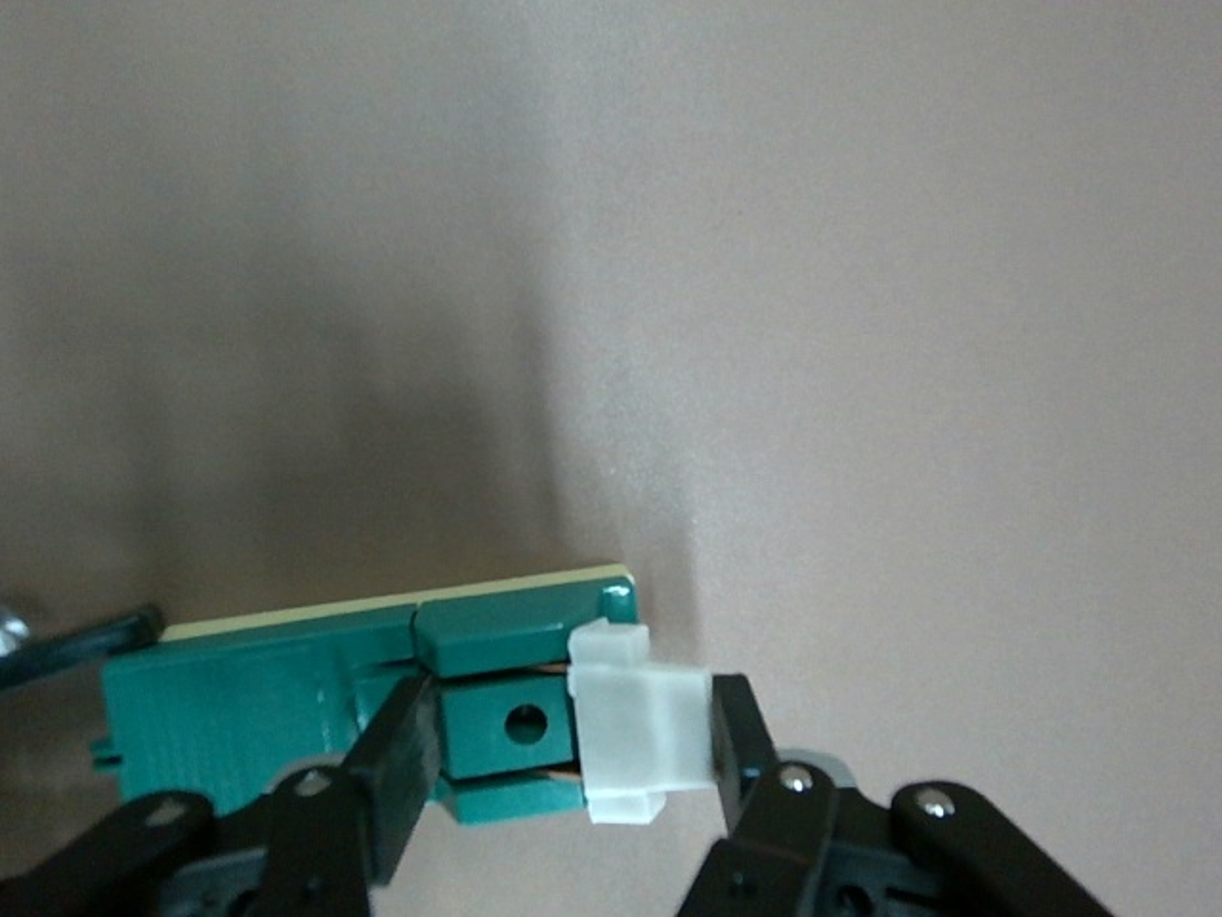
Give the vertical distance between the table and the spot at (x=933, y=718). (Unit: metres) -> 0.000 metres
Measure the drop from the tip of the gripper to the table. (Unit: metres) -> 0.038 metres
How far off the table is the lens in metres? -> 0.198 metres
